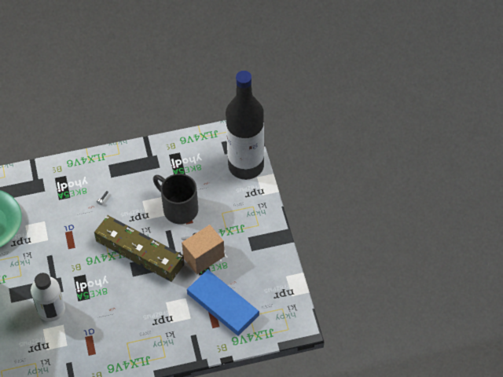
how much further back is the surface at (200, 118) compared to the surface at (143, 224) 1.22 meters
Guess how far the box at (139, 248) is from the lens. 2.57 meters
which one is more distant the bottle at (245, 130) or the surface at (291, 154) The surface at (291, 154)
How far does the surface at (145, 262) lie from the point of view of this shot? 2.57 meters
Are the camera and the surface at (255, 294) separated by more than 1 meter? Answer yes or no. Yes
Can you tell if the surface at (111, 151) is more than 2.1 meters away from the camera? Answer yes or no. Yes
